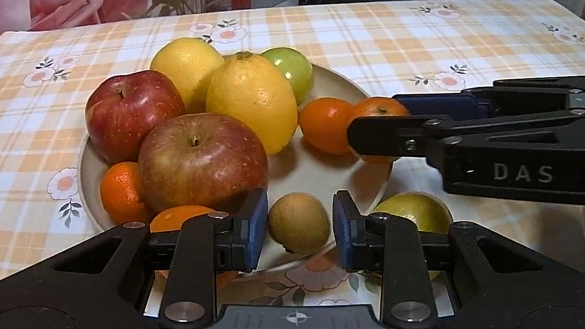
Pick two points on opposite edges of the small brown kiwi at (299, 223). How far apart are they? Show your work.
Actual size ≈ 2.6 cm
Edges: (299, 192), (299, 254)
Apparent size = 254 − 192 = 62 px
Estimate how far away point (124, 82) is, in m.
0.217
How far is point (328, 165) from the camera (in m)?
0.242
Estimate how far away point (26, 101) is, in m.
0.306
